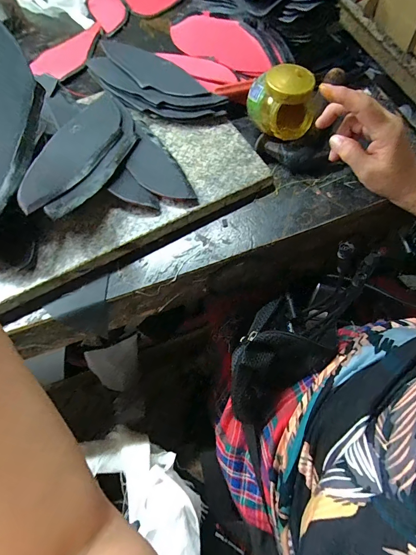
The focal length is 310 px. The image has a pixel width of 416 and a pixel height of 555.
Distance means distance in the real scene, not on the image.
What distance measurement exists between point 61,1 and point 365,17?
90.4cm

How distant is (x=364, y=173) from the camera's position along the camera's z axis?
310mm

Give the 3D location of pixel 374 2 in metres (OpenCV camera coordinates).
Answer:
(0.526, -0.857, 0.905)

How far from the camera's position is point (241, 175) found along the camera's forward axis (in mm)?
379

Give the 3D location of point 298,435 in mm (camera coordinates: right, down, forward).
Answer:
(94, 157, 310)

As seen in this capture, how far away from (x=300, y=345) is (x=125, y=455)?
30.4 centimetres

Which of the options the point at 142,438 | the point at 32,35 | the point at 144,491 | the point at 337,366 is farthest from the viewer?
the point at 32,35

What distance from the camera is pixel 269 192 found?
0.386 m

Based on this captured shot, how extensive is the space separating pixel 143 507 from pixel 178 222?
0.354 meters

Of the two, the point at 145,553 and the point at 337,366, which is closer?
the point at 145,553

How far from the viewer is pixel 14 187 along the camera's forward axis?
0.865 feet

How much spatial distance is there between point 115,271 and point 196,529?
307mm

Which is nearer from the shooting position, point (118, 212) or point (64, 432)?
point (64, 432)

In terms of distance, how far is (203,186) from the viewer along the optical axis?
37.9cm

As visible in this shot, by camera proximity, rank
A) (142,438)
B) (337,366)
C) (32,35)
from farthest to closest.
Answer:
(32,35) > (142,438) > (337,366)

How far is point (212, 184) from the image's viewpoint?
1.240 feet

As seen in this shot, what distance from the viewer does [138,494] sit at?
0.423m

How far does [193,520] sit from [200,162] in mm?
428

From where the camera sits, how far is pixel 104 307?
0.360 meters

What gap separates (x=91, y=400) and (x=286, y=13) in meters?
1.016

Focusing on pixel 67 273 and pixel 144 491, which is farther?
pixel 144 491

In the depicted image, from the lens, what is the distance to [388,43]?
36.09 inches

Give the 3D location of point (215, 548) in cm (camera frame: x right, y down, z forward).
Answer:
(1.6, 37.3, 44.7)
